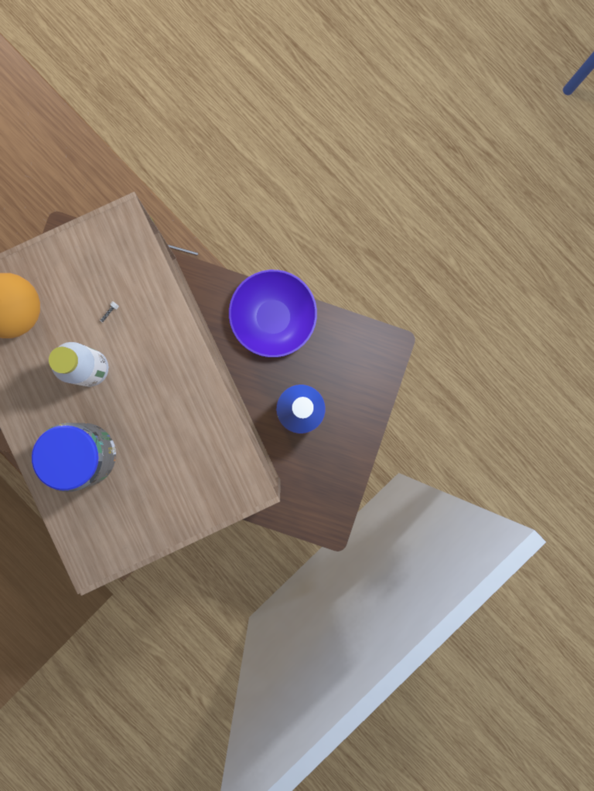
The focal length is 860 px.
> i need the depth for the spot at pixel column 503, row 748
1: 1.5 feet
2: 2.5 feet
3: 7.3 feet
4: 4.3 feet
3
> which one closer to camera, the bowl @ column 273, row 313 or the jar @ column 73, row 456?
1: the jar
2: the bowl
1
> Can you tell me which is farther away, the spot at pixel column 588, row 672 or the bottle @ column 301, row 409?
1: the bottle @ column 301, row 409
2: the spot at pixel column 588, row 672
2
